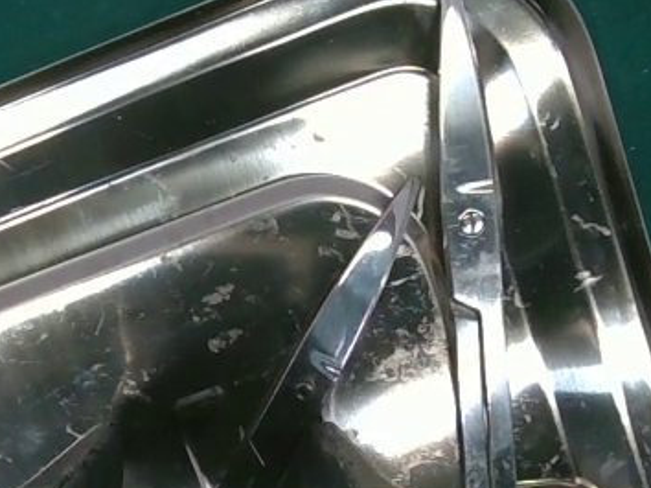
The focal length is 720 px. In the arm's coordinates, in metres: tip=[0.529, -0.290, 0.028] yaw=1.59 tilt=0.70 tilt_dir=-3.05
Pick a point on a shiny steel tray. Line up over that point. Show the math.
Shiny steel tray: pixel (124, 225)
Where the gripper would land: (217, 431)
Offset right in the image: about -0.018 m
Offset up in the image: about 0.042 m
Image right, in the arm's axes = (cos(yaw), sin(yaw)) = (cos(1.59), sin(1.59)) = (-0.019, 1.000)
Image up, in the arm's axes = (-sin(yaw), cos(yaw)) = (-1.000, -0.019)
Move = offset right * image right + offset up * image up = -0.018 * (-0.019, 1.000) + 0.042 * (-1.000, -0.019) = (-0.042, -0.019) m
New position = tip + move = (0.529, -0.290) + (-0.042, -0.019) = (0.487, -0.309) m
Distance to move = sqrt((-0.042)^2 + (-0.019)^2) = 0.046 m
Already lined up (within 0.02 m)? 0.046 >= 0.02, so no
